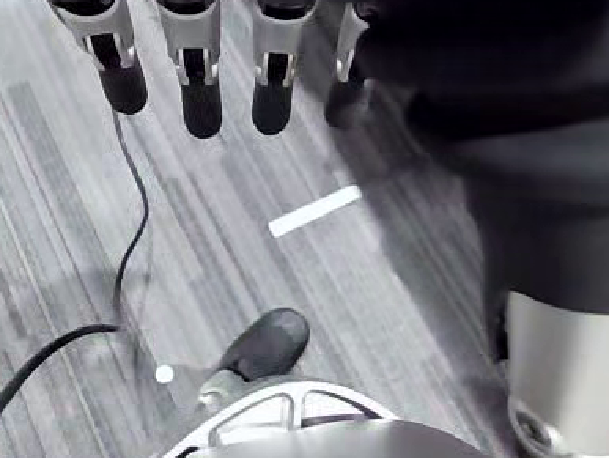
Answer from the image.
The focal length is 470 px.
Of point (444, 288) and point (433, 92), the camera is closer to point (433, 92).
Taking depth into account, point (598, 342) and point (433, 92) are 4.6 centimeters apart.
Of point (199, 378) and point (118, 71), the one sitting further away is point (199, 378).
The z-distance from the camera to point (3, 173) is 58.3 centimeters.
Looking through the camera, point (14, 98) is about 60.2 centimeters away.
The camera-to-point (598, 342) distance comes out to 7.5 centimeters.
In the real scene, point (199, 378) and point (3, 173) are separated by 35.1 centimeters, point to point.
